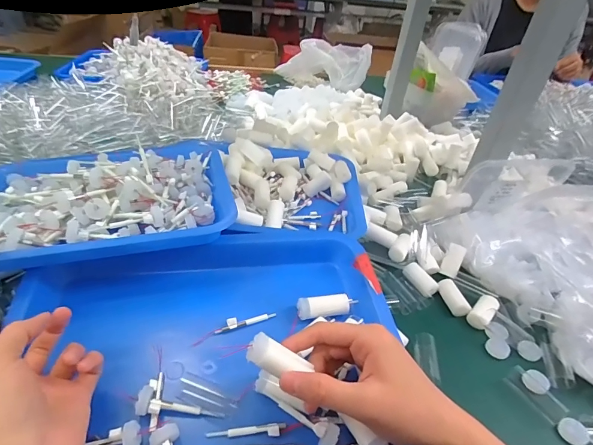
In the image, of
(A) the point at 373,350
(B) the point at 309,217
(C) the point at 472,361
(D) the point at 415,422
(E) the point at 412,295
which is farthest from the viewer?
(B) the point at 309,217

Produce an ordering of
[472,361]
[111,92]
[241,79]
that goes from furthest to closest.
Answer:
[241,79]
[111,92]
[472,361]

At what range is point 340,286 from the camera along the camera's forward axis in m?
0.397

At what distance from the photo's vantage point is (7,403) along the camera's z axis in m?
0.199

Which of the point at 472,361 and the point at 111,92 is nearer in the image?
the point at 472,361

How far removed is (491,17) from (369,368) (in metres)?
1.377

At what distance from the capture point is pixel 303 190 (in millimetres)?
537

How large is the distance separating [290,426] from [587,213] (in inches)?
22.49

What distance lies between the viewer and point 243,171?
51.3cm

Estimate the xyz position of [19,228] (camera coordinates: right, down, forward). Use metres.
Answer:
(-0.246, 0.006, 0.318)

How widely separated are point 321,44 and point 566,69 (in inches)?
30.30

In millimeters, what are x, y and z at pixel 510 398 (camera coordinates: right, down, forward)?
(193, 160, 348)

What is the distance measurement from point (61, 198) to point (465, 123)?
0.820 meters

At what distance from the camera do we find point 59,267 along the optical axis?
13.57 inches

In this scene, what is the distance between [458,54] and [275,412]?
0.812m

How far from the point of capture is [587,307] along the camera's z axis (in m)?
0.365

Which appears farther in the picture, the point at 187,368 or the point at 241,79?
the point at 241,79

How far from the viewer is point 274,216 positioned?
0.451 m

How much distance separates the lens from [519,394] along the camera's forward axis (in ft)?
1.149

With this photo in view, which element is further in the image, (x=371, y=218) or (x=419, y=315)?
(x=371, y=218)

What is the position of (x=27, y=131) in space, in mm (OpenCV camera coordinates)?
(-427, -144, 568)

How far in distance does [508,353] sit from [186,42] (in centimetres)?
279.6

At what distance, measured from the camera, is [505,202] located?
0.533 metres
